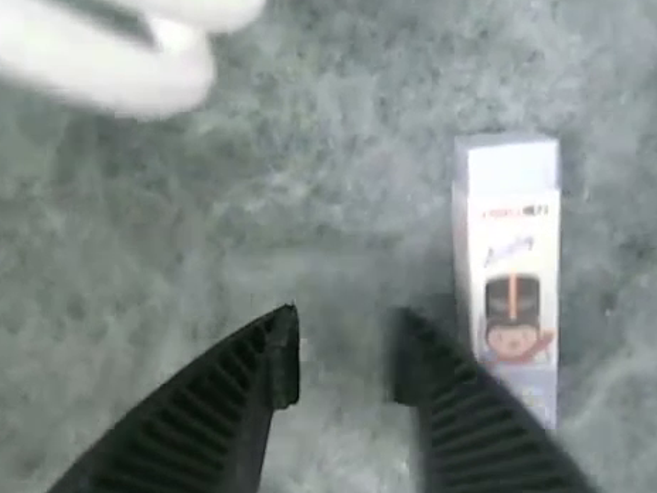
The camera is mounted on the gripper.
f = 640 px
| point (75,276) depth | 13.0 cm |
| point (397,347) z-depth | 12.3 cm |
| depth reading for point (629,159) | 12.3 cm |
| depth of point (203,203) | 12.5 cm |
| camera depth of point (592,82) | 11.9 cm |
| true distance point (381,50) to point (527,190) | 3.7 cm |
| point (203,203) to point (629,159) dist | 8.4 cm |
